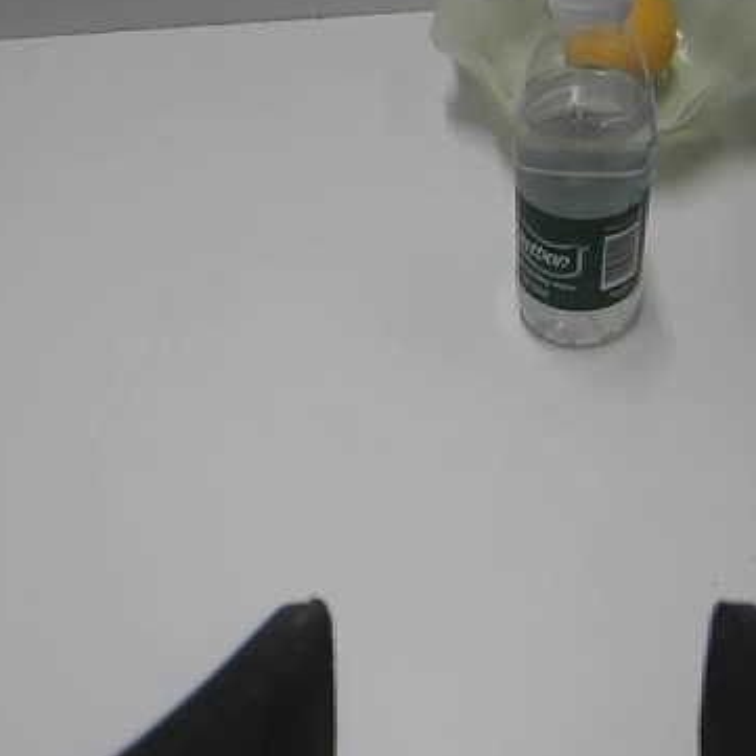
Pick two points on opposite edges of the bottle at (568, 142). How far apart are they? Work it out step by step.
Physical span ≈ 5.5 cm
Endpoints: (516, 142), (654, 142)
Span in the image = 654 − 516 = 138 px
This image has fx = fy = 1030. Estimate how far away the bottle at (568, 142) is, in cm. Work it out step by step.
Depth = focal length × physical span / span in the image = 1030 × 5.5 / 138 = 41.1 cm
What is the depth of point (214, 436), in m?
0.449
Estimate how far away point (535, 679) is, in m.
0.371
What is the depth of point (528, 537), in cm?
41.0
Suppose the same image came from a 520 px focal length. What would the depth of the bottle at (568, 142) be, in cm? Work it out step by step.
Depth = focal length × physical span / span in the image = 520 × 5.5 / 138 = 20.7 cm
